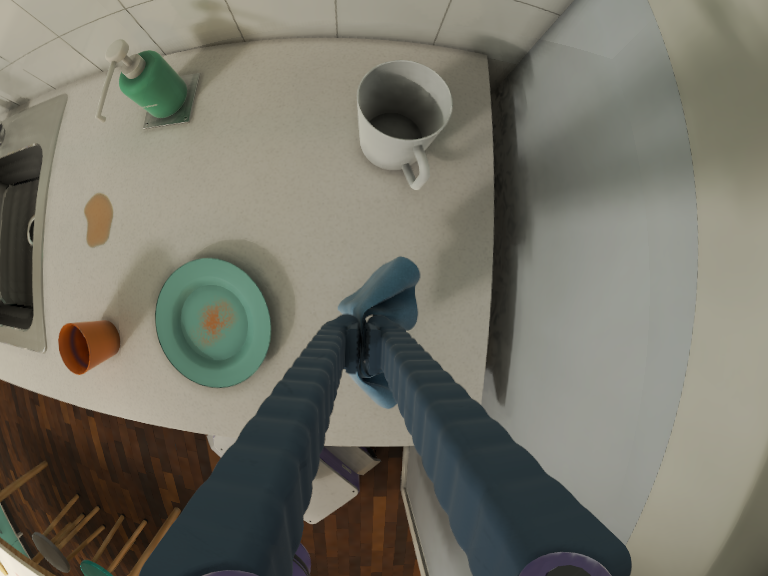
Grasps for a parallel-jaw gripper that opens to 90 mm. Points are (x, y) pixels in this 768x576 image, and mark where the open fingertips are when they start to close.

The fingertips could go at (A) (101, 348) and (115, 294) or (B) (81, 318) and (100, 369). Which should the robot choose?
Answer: B

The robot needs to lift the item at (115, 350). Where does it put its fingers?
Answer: [[88, 311], [108, 366]]

